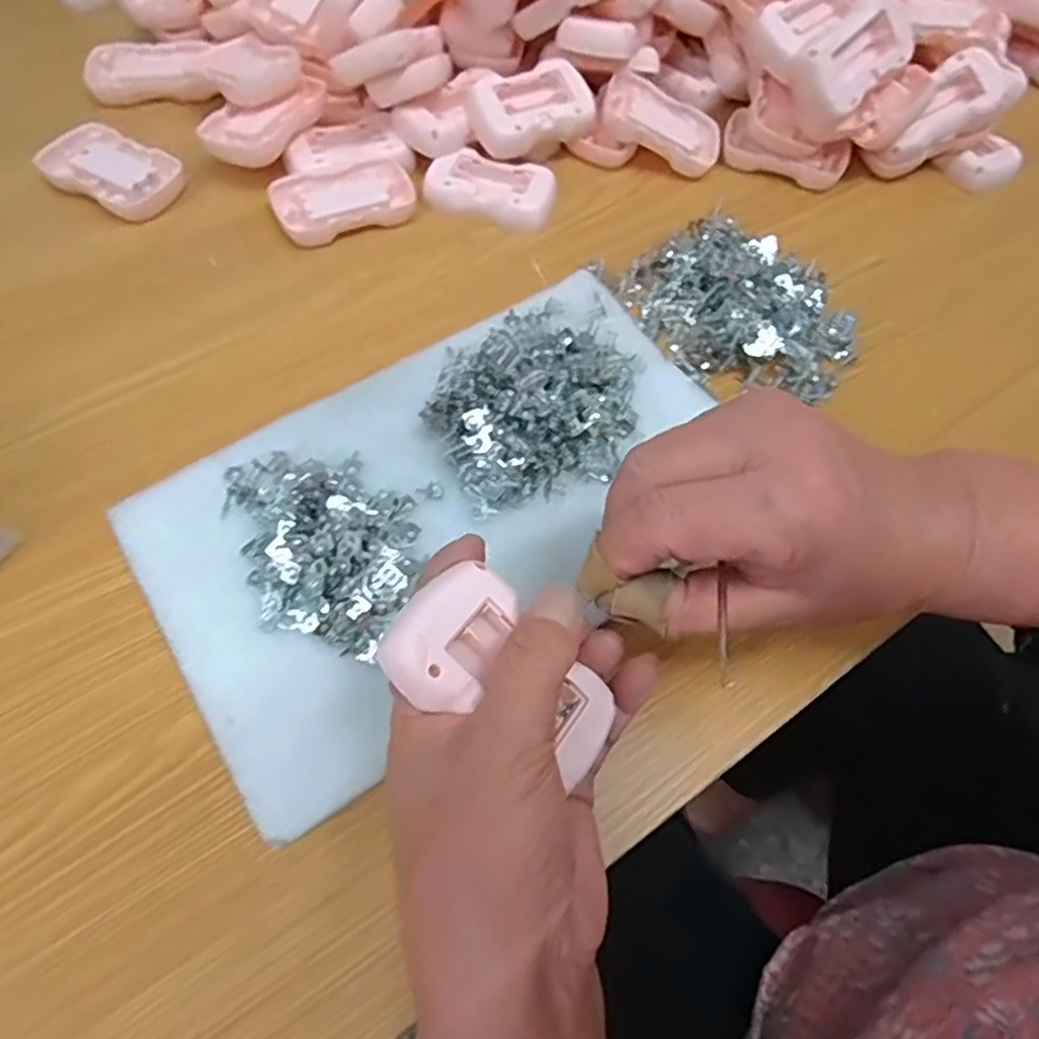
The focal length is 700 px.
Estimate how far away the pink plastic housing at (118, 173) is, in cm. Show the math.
Endpoints: (51, 141), (175, 200)
True span ~ 9.1 cm
Span in the image = sqrt((175 - 51)**2 + (200 - 141)**2) = 137 px
Distance from the camera = focal length * true span / span in the image = 700 * 9.1 / 137 = 46.5 cm
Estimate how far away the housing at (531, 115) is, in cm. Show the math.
Endpoints: (471, 128), (592, 92)
True span ~ 8.7 cm
Span in the image = sqrt((592 - 471)**2 + (128 - 92)**2) = 126 px
Distance from the camera = focal length * true span / span in the image = 700 * 8.7 / 126 = 48.3 cm
